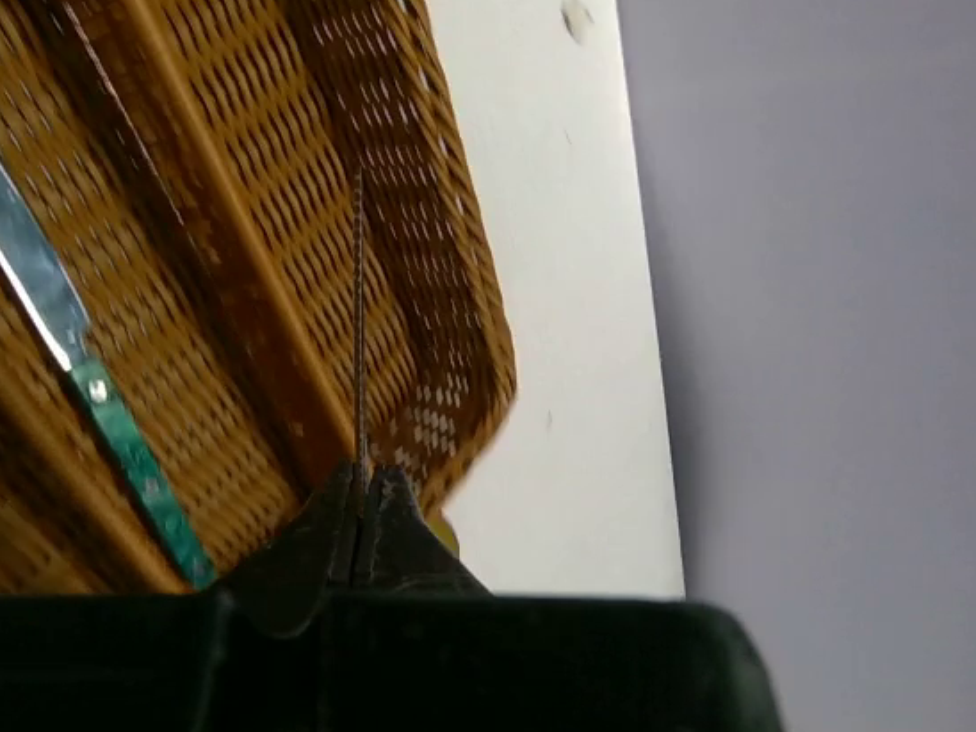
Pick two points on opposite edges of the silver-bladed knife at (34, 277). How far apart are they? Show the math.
Real size ~ 1.7 cm
Edge pixels: (13, 290), (59, 263)
Apparent size = sqrt((59 - 13)**2 + (290 - 263)**2) = 53 px
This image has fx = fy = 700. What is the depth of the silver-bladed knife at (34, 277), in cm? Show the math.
Distance = focal length * real size / apparent size = 700 * 1.7 / 53 = 22.5 cm
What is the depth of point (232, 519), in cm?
31.3
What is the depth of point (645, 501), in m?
0.699
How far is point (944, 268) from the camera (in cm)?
44.5
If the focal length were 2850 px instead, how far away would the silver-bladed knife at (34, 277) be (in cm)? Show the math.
Distance = focal length * real size / apparent size = 2850 * 1.7 / 53 = 91.4 cm
